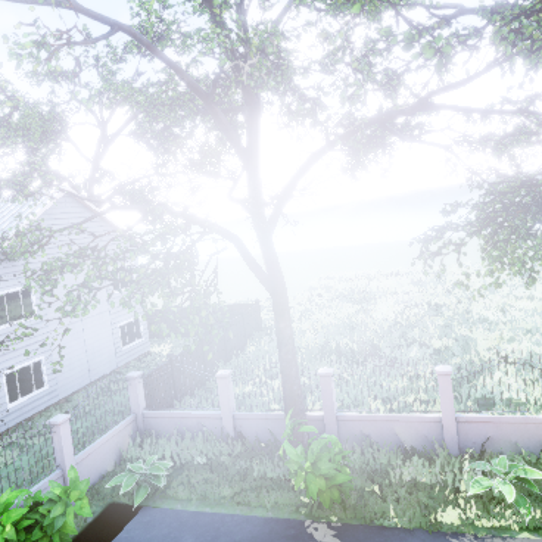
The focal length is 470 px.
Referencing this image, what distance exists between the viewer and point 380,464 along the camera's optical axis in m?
13.3

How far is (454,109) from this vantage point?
29.4 ft

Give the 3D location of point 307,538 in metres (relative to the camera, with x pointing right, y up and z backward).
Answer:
(0.83, -5.95, -11.03)

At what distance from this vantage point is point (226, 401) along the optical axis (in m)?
15.1

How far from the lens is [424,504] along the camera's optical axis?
11.7 meters

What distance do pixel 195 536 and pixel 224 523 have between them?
75cm

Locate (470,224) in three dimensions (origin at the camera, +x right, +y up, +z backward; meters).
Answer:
(5.01, 1.19, -11.62)

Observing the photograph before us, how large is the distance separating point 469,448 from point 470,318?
1363 cm

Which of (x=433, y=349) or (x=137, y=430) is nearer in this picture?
(x=137, y=430)

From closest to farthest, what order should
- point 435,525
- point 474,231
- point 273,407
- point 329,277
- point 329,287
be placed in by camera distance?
1. point 435,525
2. point 474,231
3. point 273,407
4. point 329,287
5. point 329,277

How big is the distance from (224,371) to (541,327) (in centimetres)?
1591

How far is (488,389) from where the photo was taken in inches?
642

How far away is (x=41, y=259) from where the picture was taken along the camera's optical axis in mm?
20312

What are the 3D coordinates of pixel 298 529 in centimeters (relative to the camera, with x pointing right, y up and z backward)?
(65, -593, -1136)

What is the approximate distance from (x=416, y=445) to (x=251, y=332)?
14.1 m

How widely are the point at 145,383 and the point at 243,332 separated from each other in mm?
9798

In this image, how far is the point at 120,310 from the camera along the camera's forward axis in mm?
25073

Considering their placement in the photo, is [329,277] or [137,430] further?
[329,277]

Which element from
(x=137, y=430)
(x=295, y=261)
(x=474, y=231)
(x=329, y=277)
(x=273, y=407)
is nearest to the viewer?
(x=474, y=231)

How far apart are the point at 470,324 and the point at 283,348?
603 inches

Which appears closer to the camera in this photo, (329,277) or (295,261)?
(329,277)

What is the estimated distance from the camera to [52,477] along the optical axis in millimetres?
12806

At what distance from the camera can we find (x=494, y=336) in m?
22.3
